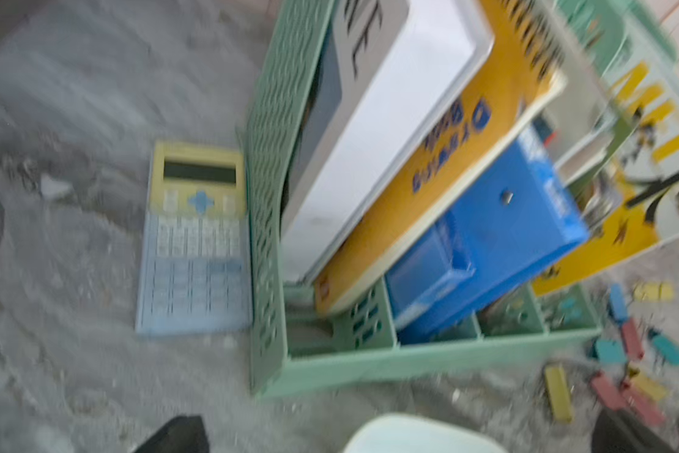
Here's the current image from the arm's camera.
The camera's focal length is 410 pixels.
A card covers exactly one half of the image, left or right. Which half must it be if the yellow clip at (x=554, y=373) is showing?
[1] left
[2] right
Answer:
1
In a left-to-right scan of the image, is the yellow clip at (x=554, y=373) met before or after the midpoint?
[1] before
[2] after
Answer:
2
